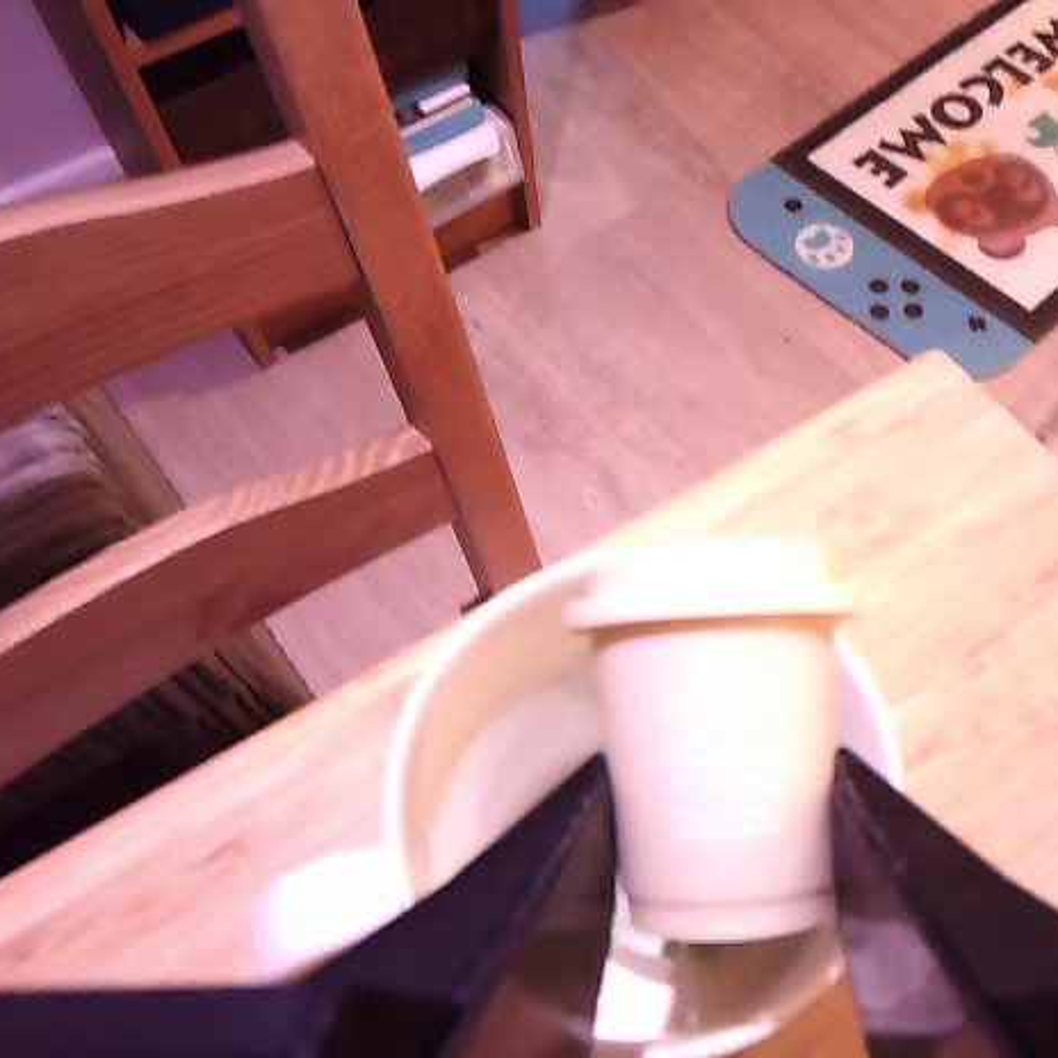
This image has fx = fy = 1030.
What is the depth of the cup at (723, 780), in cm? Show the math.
True size ≈ 4.3 cm
Endpoints: (700, 541), (740, 941)
Size in the image = √((740 − 700)² + (941 − 541)²) = 402 px
Depth = focal length × true size ÷ size in the image = 1030 × 4.3 ÷ 402 = 11.0 cm
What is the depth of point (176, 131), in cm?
97.3
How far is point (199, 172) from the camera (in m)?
0.33
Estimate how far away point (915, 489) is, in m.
0.29
